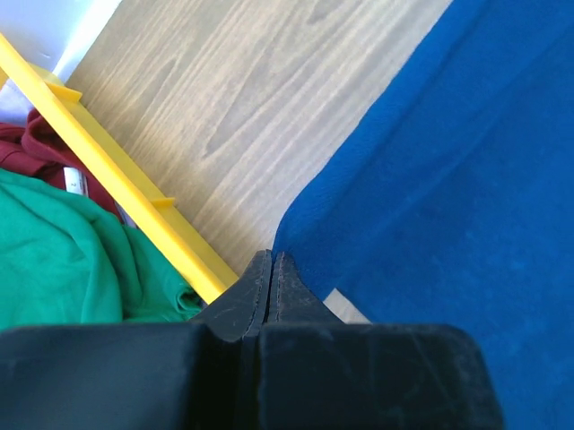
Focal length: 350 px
Question: Tell me the distance from the viewpoint to point (465, 83). Answer in cm. Digits only.
Answer: 20.7

Question: Between point (159, 288) and point (81, 115), what's the distance? Answer in cm. Digits only.
Answer: 16.4

Question: Give me the range from the camera to point (81, 115). Answer in cm. Digits only.
Answer: 27.6

Question: Not the pixel distance, the real one: how far is point (149, 152) from point (256, 168)? Answer in cm. Digits only.
Answer: 9.4

Question: Find the distance between point (313, 382) and point (465, 83). Answer in cm. Digits only.
Answer: 22.5

Question: Depth to point (159, 288), please. Answer in cm. Digits only.
Answer: 21.5

Question: How far is point (149, 152) from me, looking through this camera? Answer in cm. Digits only.
Answer: 28.5

Question: Depth comparison between point (313, 382) and point (256, 168): which is farther?
Answer: point (256, 168)

